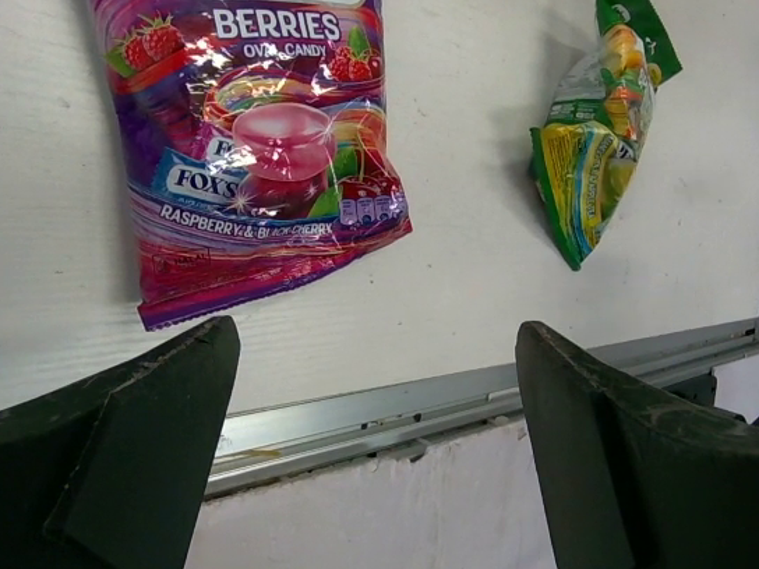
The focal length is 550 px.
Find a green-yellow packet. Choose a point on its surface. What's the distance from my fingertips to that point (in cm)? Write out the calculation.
Where the fingertips would meet: at (374, 332), depth ≈ 14.9 cm
Green-yellow packet: at (589, 145), depth ≈ 32.2 cm
Ahead = object depth - fingertip depth = 32.2 - 14.9 = 17.3 cm
Right of the fingertips ≈ 12.0 cm
Down from the fingertips ≈ -9.0 cm
Straight-line distance = sqrt(ahead^2 + right^2 + down^2) = sqrt(17.3^2 + 12.0^2 + (-9.0)^2) = 22.9 cm
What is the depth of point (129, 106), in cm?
20.0
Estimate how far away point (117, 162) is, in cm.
21.6
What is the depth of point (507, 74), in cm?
34.1
